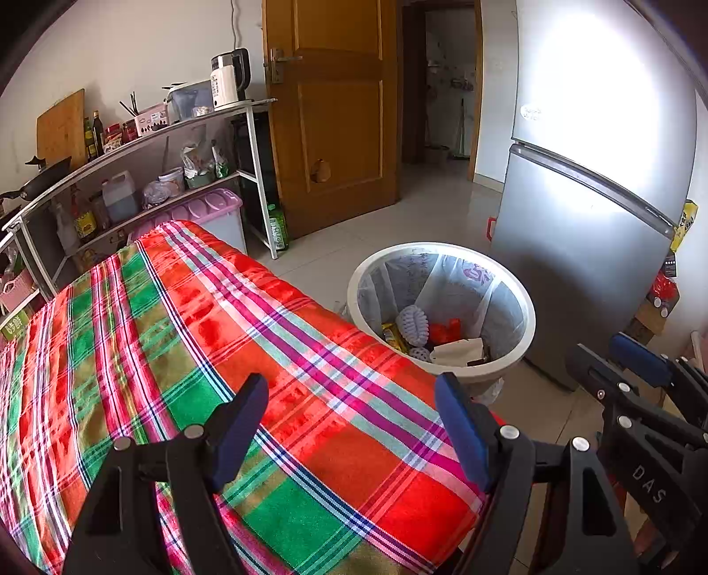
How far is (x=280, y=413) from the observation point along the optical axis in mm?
167

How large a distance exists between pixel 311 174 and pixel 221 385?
1247mm

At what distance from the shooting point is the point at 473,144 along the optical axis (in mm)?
1996

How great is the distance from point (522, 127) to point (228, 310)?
0.72 meters

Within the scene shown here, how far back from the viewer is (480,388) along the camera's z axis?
267mm

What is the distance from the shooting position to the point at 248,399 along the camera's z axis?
9.1cm

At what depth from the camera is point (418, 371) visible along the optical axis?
0.20 meters

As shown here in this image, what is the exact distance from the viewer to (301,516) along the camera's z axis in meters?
0.12

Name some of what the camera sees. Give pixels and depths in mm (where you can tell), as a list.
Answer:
- plaid cloth [186,354]: 203 mm
- shelf rack [146,151]: 876 mm
- kettle [228,78]
- grey fridge [589,221]
- cream sheet [458,352]: 380 mm

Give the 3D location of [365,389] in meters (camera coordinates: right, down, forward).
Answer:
(0.010, 0.058, 0.181)

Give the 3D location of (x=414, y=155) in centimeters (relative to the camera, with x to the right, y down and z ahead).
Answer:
(68.8, -160.6, 255.9)

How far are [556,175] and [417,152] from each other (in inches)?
99.90

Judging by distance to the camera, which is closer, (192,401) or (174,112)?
(192,401)

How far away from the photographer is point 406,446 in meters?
0.15

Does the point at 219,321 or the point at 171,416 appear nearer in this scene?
the point at 171,416

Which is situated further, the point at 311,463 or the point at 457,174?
the point at 457,174

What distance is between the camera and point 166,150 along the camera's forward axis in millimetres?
950

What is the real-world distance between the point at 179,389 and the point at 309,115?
1.25m
